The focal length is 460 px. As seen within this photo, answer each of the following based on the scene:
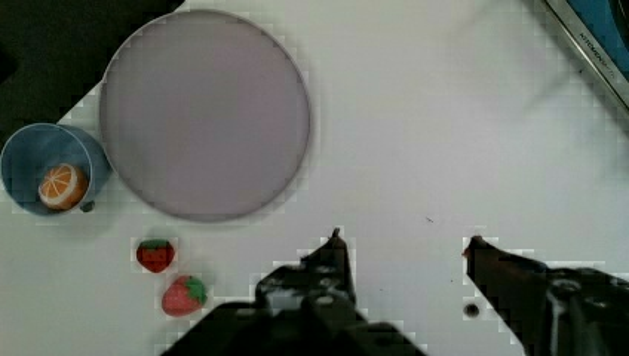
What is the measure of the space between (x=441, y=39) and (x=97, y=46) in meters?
0.971

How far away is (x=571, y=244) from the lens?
0.568 m

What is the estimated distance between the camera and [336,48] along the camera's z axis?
0.571 m

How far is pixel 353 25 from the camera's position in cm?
57.3

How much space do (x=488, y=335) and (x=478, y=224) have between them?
134 mm

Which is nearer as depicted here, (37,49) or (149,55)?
(149,55)

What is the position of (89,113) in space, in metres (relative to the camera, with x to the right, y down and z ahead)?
(-0.280, -0.072, 0.554)

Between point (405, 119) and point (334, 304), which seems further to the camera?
point (405, 119)

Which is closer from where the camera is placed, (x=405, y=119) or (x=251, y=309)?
(x=251, y=309)

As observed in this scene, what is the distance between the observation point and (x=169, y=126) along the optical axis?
55.3cm

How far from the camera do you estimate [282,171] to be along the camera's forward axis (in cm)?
55.7

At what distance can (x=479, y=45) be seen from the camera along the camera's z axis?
0.578m

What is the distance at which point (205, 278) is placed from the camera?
553mm

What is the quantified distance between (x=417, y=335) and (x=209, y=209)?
0.294m

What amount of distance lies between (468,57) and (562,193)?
0.679 ft

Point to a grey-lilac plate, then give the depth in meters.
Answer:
(203, 114), 0.555 meters

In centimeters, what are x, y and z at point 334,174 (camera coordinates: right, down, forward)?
(1.6, 0.1, 56.3)

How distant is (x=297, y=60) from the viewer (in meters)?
0.567
